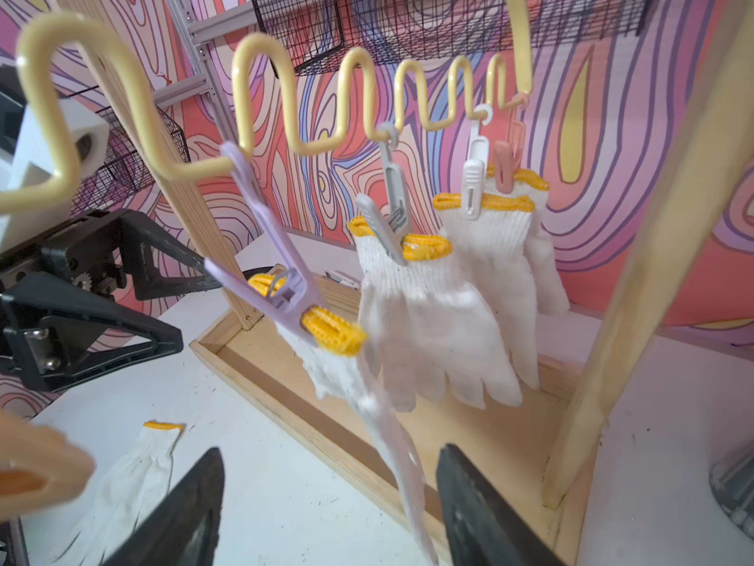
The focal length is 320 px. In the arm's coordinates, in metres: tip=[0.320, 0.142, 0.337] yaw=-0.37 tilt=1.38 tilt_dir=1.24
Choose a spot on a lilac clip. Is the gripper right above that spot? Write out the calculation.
Lilac clip: at (288, 301)
Where the gripper would land: below the picture
Offset right in the picture ≈ -0.018 m
Offset up in the picture ≈ 0.057 m
Picture right, in the arm's axes = (cos(yaw), sin(yaw)) = (cos(-0.37), sin(-0.37)) = (0.932, -0.362)
Picture up, in the arm's axes = (-sin(yaw), cos(yaw)) = (0.362, 0.932)
Move = offset right × picture right + offset up × picture up = -0.018 × (0.932, -0.362) + 0.057 × (0.362, 0.932) = (0.004, 0.060) m
New position = tip + move = (0.320, 0.142) + (0.004, 0.060) = (0.324, 0.202) m
Length of the move = √(0.004² + 0.060²) = 0.060 m
Lined up (within 0.02 m)? 0.060 ≥ 0.02, so no
